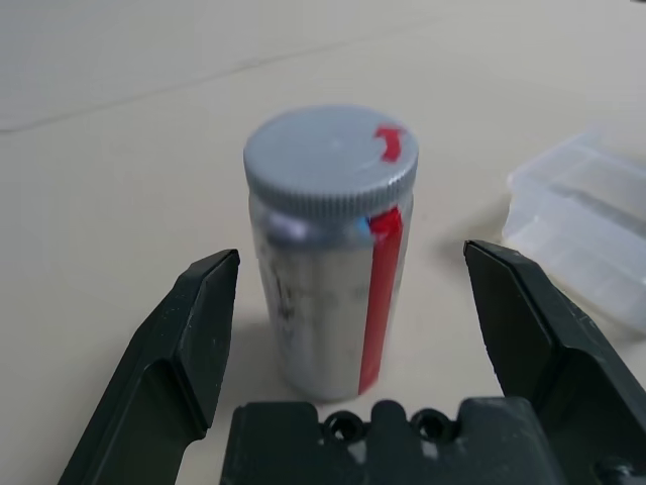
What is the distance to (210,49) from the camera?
0.452 m

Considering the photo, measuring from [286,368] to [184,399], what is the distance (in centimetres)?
9.5

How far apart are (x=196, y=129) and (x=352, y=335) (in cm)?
25.8

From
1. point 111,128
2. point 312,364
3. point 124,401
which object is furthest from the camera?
point 111,128

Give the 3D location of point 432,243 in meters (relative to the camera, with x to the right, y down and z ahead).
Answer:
(0.067, -0.001, 0.252)

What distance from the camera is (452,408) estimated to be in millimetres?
179

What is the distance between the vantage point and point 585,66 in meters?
0.426

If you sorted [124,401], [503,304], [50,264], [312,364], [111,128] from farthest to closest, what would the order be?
[111,128]
[50,264]
[312,364]
[503,304]
[124,401]

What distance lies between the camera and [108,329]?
0.648 feet

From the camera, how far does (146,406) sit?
7.5 cm

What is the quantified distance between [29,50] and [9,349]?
1.327 feet

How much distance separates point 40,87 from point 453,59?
42.2 cm

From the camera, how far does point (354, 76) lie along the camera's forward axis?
41.5cm

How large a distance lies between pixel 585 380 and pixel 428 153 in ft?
0.886

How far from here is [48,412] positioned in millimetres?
169

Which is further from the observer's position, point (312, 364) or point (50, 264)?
point (50, 264)

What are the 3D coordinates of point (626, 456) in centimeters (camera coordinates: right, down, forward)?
(5.0, 3.5, 6.6)

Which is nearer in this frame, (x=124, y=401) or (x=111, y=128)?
(x=124, y=401)

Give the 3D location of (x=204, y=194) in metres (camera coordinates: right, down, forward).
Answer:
(-0.083, -0.034, 0.274)

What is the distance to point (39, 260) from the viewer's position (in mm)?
226

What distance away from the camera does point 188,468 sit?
0.158m

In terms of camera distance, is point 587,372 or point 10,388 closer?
point 587,372
